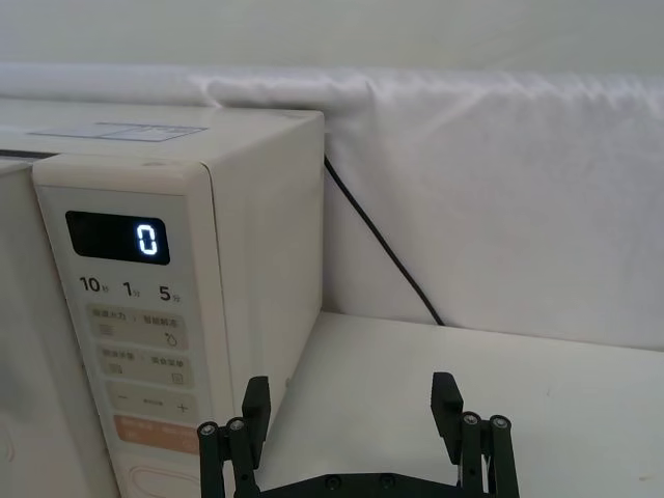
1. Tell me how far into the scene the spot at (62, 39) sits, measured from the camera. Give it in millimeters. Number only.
578
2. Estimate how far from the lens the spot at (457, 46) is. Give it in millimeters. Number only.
492
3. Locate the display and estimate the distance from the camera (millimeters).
(118, 238), 196 mm
